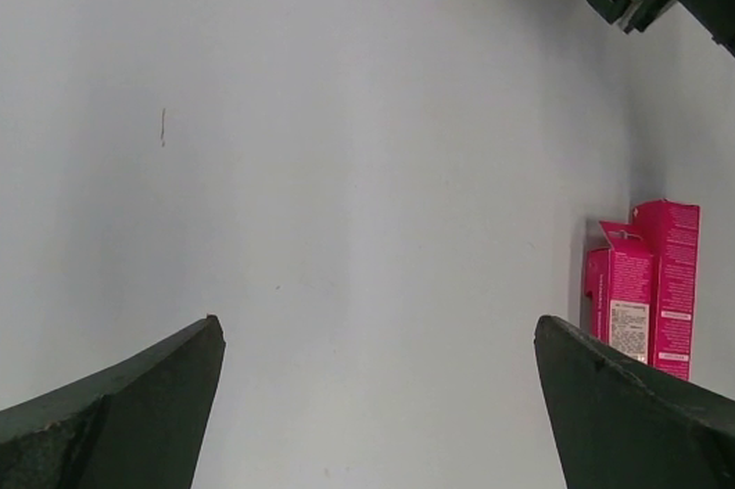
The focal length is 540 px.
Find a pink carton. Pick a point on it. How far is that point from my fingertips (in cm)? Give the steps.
Where the fingertips would meet: pixel (376, 330), depth ≈ 14.9 cm
Pink carton: pixel (620, 268), depth ≈ 38.7 cm
Ahead = object depth - fingertip depth = 38.7 - 14.9 = 23.8 cm
Right of the fingertips ≈ 17.2 cm
Down from the fingertips ≈ -1.6 cm
Distance = √(ahead² + right² + down²) = √(23.8² + 17.2² + (-1.6)²) = 29.4 cm
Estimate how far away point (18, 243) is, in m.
0.311
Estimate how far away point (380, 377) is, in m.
0.366
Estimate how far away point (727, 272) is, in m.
0.454
